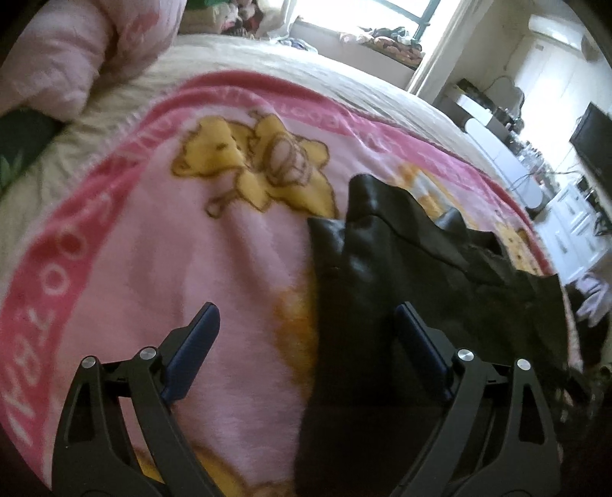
How much distance separates the camera from the surface at (371, 344)?
[A] 116 millimetres
[B] 219 millimetres
A
Kindly provide the distance between the surface at (413, 62) and the surface at (286, 132).
[A] 1362 millimetres
[B] 2637 millimetres
B
Camera distance of the surface at (317, 289)?
[A] 175 millimetres
[B] 28 millimetres
[C] 95 millimetres
[D] 51 millimetres
A
Let me know whether the surface at (382, 206) is farther from the camera than 94 millimetres.
[A] No
[B] Yes
B
how far is it the surface at (382, 206) to the surface at (474, 380)
[A] 291 millimetres
[B] 135 millimetres
[C] 29 millimetres
[D] 62 millimetres
B
i need the depth for the surface at (360, 305)
[A] 67 millimetres
[B] 128 millimetres
B
the surface at (286, 132) or the surface at (474, 380) nearer to camera
[A] the surface at (474, 380)
[B] the surface at (286, 132)
A
